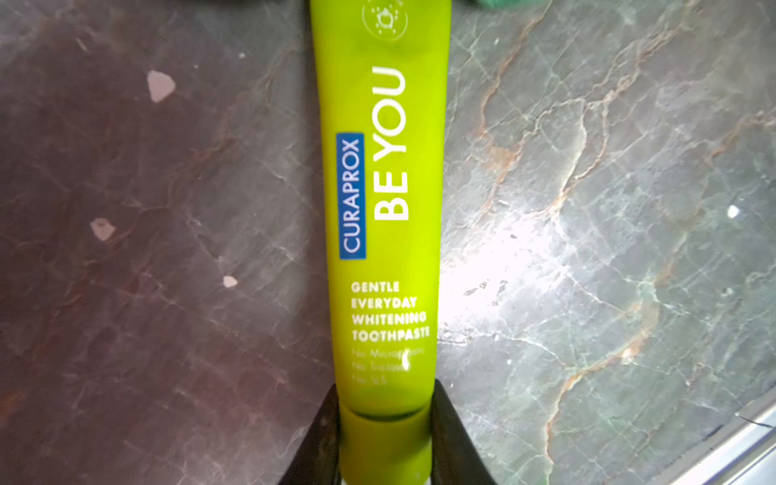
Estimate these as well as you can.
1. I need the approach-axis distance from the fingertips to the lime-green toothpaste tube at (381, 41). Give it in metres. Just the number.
0.027
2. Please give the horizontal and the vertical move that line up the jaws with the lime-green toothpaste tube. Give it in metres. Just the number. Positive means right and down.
(-0.001, -0.100)
